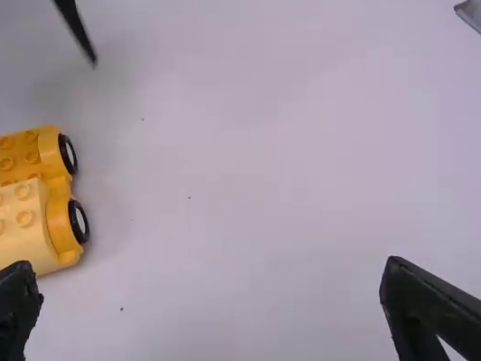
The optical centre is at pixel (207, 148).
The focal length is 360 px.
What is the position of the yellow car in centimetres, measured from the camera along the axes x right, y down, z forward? (-9.3, 3.9, 18.8)
